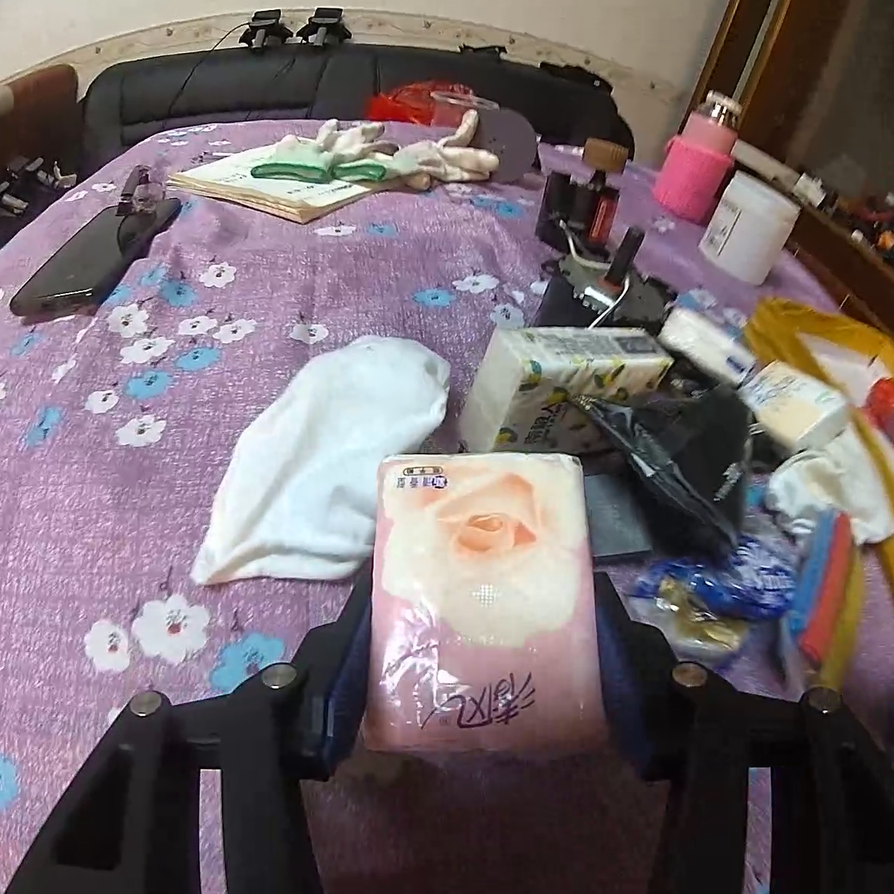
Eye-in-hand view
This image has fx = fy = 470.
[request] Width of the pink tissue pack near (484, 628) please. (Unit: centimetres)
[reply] 5.1
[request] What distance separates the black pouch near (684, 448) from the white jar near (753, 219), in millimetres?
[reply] 393
